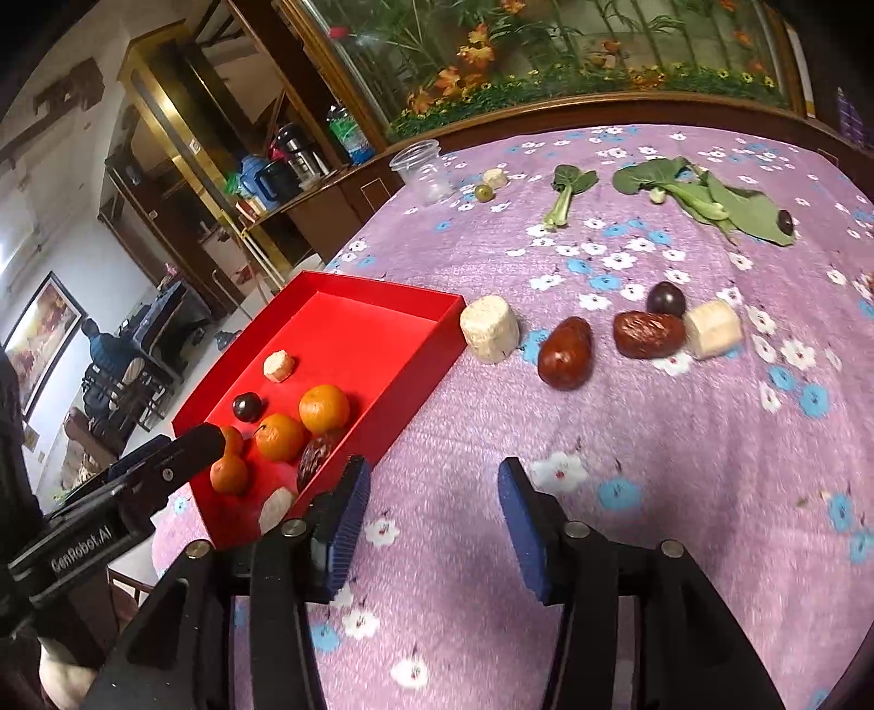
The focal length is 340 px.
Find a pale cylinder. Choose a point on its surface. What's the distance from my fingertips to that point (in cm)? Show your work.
Where the fingertips would meet: at (434, 469), depth ≈ 12.9 cm
Pale cylinder: at (489, 328), depth ≈ 19.5 cm
Forward = object depth − fingertip depth = 19.5 − 12.9 = 6.6 cm
Right of the fingertips ≈ 3.3 cm
Down from the fingertips ≈ -6.5 cm
Distance = √(forward² + right² + down²) = √(6.6² + 3.3² + (-6.5)²) = 9.8 cm
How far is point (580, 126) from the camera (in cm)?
85.2
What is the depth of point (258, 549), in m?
0.066
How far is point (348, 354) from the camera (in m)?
0.279
